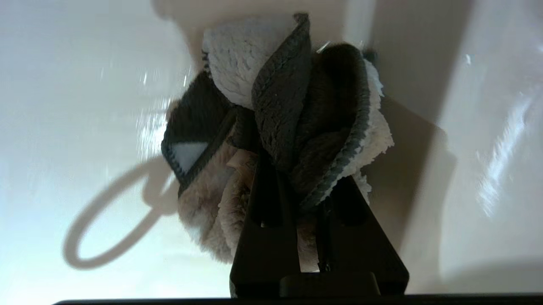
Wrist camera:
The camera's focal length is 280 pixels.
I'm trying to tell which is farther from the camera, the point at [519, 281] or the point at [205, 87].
The farther one is the point at [519, 281].

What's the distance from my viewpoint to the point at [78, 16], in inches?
It's about 5.0 inches away.

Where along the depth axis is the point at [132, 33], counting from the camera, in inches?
5.3 inches or so.

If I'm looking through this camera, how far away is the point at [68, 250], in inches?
The point at [68, 250] sits about 5.9 inches away.

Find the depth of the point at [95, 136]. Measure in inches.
Estimated at 5.5 inches.

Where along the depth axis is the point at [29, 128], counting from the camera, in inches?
5.2 inches from the camera.

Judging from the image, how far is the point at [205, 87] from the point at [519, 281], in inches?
It comes to 13.3 inches.

